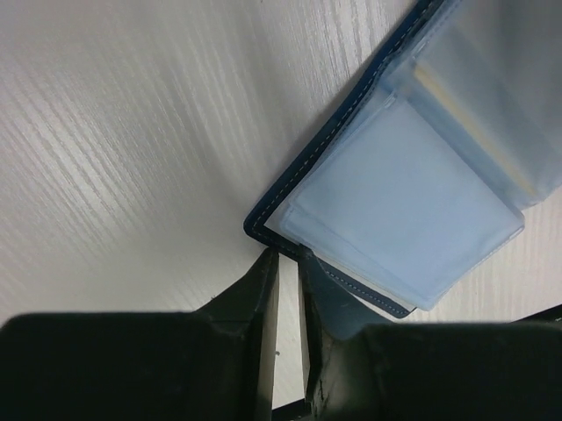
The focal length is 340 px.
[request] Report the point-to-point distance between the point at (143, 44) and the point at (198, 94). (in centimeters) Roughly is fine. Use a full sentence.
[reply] Between the point at (143, 44) and the point at (198, 94), the distance is 2cm.
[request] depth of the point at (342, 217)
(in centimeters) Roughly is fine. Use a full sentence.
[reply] In camera coordinates, the point at (342, 217) has a depth of 14cm.
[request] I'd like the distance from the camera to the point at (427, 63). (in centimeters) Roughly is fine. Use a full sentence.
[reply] The point at (427, 63) lies at roughly 12cm from the camera.
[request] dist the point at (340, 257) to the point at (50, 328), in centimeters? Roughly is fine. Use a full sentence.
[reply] Taking depth into account, the point at (340, 257) and the point at (50, 328) are 13cm apart.
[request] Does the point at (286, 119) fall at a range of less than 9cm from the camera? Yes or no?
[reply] no
